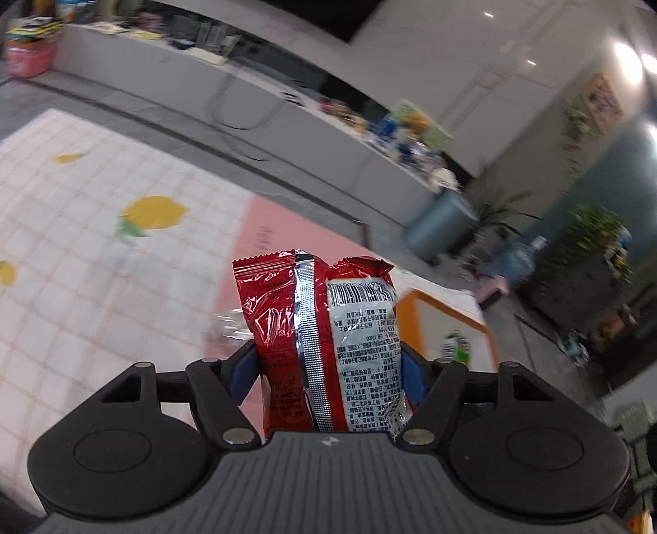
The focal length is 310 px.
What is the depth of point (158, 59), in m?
1.036
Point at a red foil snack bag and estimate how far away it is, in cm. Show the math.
Location: (322, 325)
Endpoints: (256, 346), (398, 335)
Size in pixels = sqrt((398 - 256)^2 + (346 - 335)^2) = 142 px
True size: about 5.9 cm
Depth = focal length * true size / size in pixels = 310 * 5.9 / 142 = 12.9 cm
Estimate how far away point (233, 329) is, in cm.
35.2
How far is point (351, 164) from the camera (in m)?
1.544
